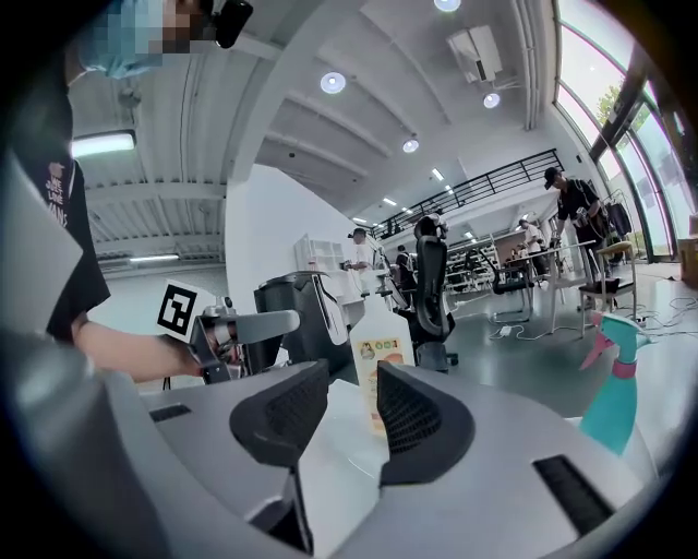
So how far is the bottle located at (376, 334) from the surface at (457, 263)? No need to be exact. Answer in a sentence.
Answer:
It comes to 606 cm.
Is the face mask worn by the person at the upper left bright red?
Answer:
No, the face mask is light blue.
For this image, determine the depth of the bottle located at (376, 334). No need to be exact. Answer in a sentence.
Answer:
It's about 25 cm away.
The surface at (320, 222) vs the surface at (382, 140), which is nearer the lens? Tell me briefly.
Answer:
Going with the surface at (320, 222).
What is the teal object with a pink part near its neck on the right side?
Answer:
It is a spray bottle.
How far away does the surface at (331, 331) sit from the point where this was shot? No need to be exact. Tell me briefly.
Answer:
About 162 cm from the camera.
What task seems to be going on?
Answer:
Gripping a white bottle
